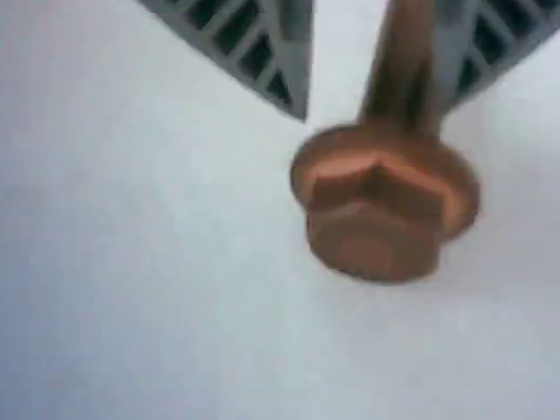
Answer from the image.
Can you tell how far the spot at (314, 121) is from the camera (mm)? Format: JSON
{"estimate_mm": 132}
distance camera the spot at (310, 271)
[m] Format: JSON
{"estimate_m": 0.165}
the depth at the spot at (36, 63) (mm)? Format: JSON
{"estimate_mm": 129}
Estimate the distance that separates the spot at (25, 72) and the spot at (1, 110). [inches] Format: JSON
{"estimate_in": 0.6}
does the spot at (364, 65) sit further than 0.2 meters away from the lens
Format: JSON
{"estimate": false}
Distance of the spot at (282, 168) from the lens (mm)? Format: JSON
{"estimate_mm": 143}
